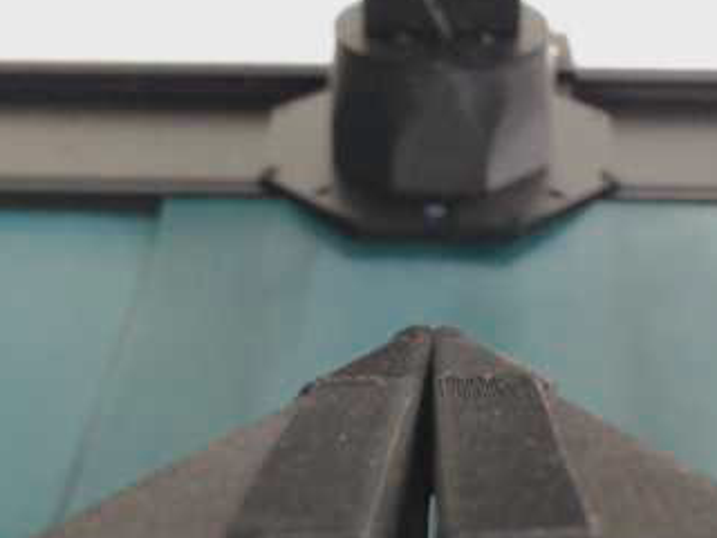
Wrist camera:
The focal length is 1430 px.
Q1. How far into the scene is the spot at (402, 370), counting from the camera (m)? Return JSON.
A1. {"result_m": 0.145}

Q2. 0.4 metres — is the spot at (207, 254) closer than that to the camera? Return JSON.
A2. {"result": false}

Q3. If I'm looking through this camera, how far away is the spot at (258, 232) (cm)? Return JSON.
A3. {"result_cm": 74.4}

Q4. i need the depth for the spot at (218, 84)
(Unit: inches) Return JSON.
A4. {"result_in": 35.0}

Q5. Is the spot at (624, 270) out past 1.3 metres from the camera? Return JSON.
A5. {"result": false}

